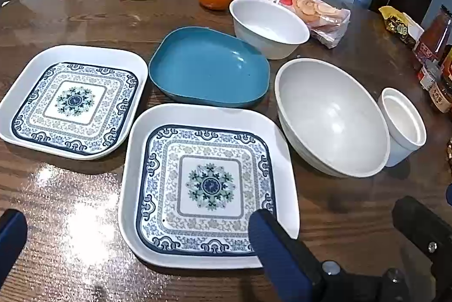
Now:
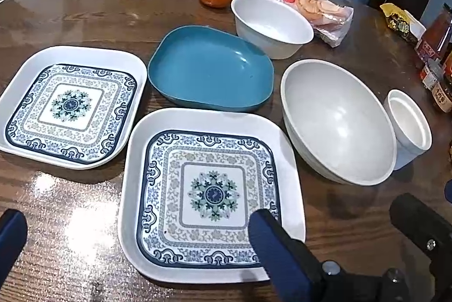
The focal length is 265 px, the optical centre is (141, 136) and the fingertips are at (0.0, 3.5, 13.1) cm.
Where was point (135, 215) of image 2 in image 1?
[135, 204]
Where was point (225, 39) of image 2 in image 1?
[224, 40]
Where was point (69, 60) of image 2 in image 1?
[73, 58]
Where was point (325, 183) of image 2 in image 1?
[319, 177]
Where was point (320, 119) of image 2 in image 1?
[316, 117]
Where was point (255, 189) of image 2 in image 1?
[251, 182]
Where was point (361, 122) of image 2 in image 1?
[359, 122]
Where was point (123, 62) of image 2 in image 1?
[126, 61]
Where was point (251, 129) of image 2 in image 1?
[247, 125]
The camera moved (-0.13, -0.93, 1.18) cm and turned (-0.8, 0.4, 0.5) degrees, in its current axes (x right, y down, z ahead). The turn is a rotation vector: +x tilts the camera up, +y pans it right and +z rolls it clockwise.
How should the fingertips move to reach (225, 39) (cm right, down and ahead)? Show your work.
In image 1: (224, 40)
Lens distortion: too large to triangulate
Estimated depth ≈ 30.0 cm
Right of the camera ≈ 10.4 cm
Down from the camera ≈ -11.9 cm
From the fingertips = (right, down, depth) - fingertips = (10.4, -11.9, 30.0) - (0.0, 3.5, 13.1) = (10.4, -15.4, 16.9) cm
Between the fingers? no
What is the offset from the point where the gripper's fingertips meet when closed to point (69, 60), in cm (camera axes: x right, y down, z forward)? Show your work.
In image 1: (73, 58)
Lens distortion: small
Corrected for the turn = (73, 58) rotated by (0.8, -0.4, -0.5) degrees = (70, 54)
Shift in y = 54 - 60 = -6 px, too small to triangulate
Estimated depth ≈ 30.1 cm
Right of the camera ≈ -8.7 cm
Down from the camera ≈ -9.1 cm
From the fingertips = (right, down, depth) - fingertips = (-8.7, -9.1, 30.1) - (0.0, 3.5, 13.1) = (-8.7, -12.6, 17.0) cm
Between the fingers? no
